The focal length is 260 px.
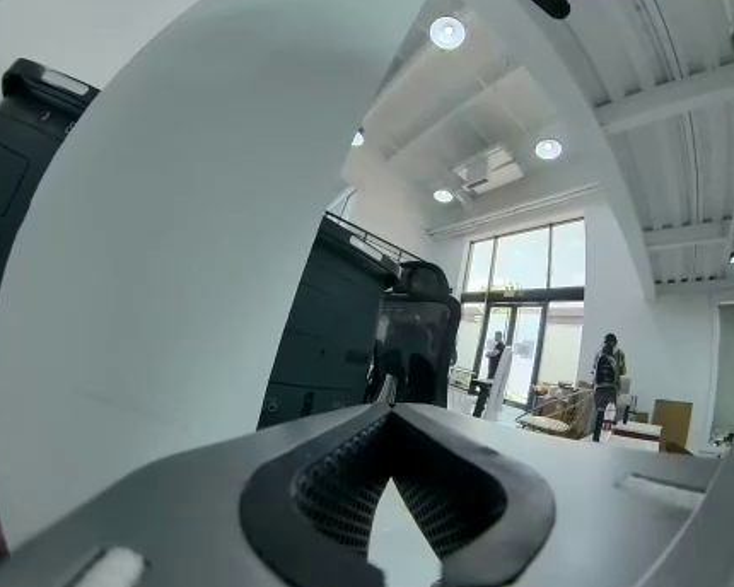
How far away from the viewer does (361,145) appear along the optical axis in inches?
248.18

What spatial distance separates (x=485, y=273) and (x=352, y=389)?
6696mm

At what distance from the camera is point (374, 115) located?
17.421 ft

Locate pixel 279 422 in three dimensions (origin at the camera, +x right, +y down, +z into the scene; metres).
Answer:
(-0.221, 0.320, 0.597)

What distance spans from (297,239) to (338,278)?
521 mm

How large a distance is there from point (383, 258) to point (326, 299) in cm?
20.2

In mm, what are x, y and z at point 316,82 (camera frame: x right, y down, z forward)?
(-49, -187, 187)

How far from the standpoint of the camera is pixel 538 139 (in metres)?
4.255

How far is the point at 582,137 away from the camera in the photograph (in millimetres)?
1201

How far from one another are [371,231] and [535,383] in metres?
5.414

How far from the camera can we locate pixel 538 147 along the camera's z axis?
4001 mm

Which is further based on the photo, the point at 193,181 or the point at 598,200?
the point at 598,200

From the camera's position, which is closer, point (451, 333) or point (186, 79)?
point (186, 79)

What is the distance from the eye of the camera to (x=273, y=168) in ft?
0.574

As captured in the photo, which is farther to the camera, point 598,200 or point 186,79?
point 598,200

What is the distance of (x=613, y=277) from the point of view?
356.5 centimetres

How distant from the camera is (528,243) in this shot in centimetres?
568.4

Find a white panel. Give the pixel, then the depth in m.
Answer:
[186, 188], 0.146 m
